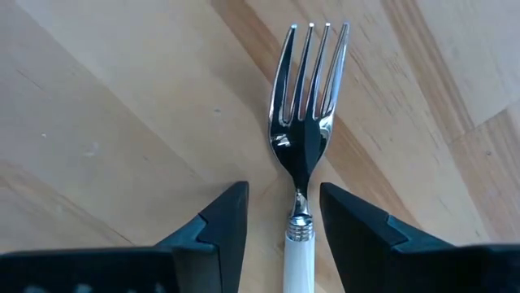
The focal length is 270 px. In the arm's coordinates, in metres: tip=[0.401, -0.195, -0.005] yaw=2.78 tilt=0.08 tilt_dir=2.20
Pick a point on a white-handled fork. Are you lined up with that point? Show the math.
White-handled fork: pixel (307, 155)
Going straight down, the gripper lands at: (290, 191)
Error right in the picture: about 0.005 m
Error up in the picture: about 0.019 m
Picture right, in the arm's axes = (cos(yaw), sin(yaw)) = (cos(2.78), sin(2.78)) = (-0.935, 0.354)
Picture up, in the arm's axes = (-sin(yaw), cos(yaw)) = (-0.354, -0.935)
Move = error right * picture right + error up * picture up = 0.005 * (-0.935, 0.354) + 0.019 * (-0.354, -0.935) = (-0.011, -0.016) m
Goal = tip + move = (0.401, -0.195) + (-0.011, -0.016) = (0.390, -0.211) m
Distance to move = sqrt((-0.011)^2 + (-0.016)^2) = 0.019 m
Lined up (within 0.02 m)? 0.019 < 0.02, so yes
